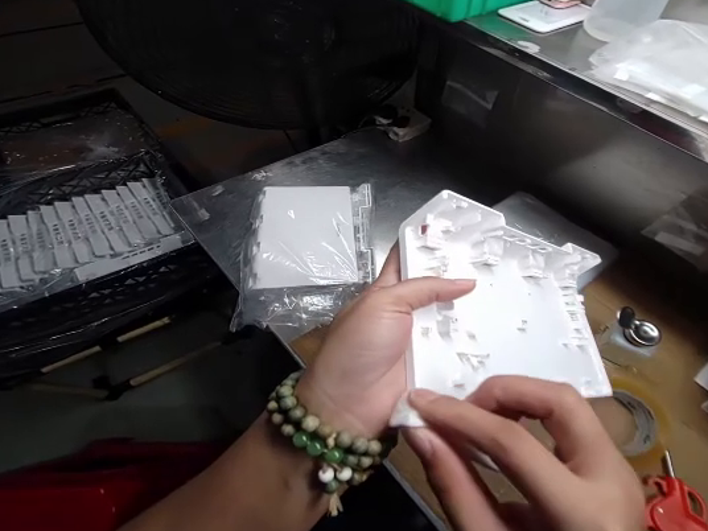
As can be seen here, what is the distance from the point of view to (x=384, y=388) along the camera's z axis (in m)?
0.219

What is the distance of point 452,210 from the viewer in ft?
0.852

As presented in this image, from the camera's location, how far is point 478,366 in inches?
10.15

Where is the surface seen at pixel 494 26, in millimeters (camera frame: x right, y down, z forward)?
(146, -339, 371)

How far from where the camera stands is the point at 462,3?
34.2 centimetres

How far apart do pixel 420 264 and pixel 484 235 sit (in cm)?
7.0

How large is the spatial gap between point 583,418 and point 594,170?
2.175ft

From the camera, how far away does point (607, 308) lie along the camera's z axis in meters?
0.615

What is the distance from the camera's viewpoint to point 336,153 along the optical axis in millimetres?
809

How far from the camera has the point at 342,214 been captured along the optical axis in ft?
2.170

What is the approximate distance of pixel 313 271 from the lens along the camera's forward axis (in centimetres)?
59.1

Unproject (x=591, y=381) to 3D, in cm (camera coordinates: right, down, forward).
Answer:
(19.2, 12.4, 33.5)

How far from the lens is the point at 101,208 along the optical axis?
3.493 ft

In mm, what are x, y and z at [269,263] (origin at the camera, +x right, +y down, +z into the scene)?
(-111, -8, 607)

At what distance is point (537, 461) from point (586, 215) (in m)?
0.639

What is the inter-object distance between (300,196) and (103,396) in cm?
112.2
